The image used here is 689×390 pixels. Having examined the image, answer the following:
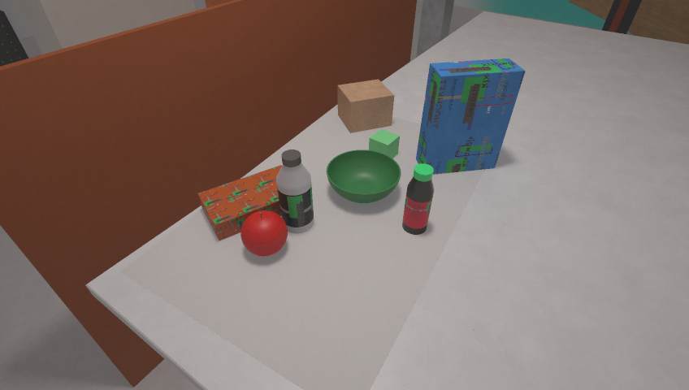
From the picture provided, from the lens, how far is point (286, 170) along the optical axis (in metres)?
0.59

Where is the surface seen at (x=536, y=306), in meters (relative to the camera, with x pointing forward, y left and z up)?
(0.553, -0.278, -0.162)

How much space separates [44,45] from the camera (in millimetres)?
1953

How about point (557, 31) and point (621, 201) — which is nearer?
point (621, 201)

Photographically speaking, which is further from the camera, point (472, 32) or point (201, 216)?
point (472, 32)

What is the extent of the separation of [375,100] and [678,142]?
28.05 inches

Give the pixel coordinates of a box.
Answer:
[240, 201]

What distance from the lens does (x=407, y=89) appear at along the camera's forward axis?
1.10m

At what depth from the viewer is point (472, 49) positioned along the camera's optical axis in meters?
1.35

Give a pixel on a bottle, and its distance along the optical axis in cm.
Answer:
(418,200), 61.1 cm

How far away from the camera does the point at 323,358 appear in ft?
1.62

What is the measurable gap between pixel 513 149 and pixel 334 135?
0.41 meters

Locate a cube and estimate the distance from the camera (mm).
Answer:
(384, 143), 797 mm

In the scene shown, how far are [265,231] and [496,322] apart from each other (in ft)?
1.17

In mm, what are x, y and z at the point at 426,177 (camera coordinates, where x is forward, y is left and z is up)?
(590, -127, 27)

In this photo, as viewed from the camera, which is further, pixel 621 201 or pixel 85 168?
pixel 85 168

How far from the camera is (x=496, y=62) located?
702mm

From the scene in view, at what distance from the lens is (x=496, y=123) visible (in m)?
0.74

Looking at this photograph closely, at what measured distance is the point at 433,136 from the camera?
73.1 cm

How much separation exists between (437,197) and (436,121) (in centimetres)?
14.4
